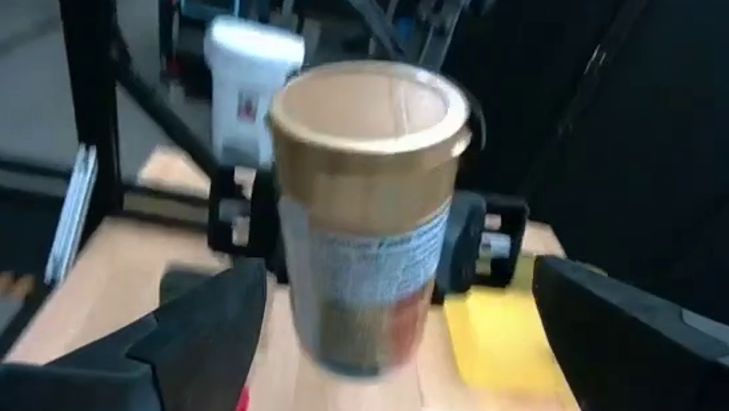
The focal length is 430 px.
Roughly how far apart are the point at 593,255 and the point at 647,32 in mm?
710

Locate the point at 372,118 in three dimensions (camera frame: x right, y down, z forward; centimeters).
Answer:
(0.2, -2.6, 12.8)

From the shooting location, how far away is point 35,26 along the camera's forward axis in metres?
2.62

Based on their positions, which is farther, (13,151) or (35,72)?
(35,72)

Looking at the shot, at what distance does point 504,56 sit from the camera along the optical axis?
127.7cm

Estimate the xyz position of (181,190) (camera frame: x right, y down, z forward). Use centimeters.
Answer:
(-26.8, -2.2, 62.8)

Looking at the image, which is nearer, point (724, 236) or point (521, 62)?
point (521, 62)

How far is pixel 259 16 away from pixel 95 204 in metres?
2.05

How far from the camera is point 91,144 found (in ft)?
1.67

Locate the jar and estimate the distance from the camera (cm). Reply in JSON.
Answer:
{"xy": [365, 227], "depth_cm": 13.0}

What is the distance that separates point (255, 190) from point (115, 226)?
1.399 feet

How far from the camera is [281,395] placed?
449mm

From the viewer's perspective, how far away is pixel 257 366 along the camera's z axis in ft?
1.53

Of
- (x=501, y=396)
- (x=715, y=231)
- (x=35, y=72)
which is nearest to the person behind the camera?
(x=501, y=396)

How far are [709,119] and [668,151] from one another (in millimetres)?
117

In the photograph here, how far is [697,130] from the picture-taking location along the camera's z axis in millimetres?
1153

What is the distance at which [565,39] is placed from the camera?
1.16m

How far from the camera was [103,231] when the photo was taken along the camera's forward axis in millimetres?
551
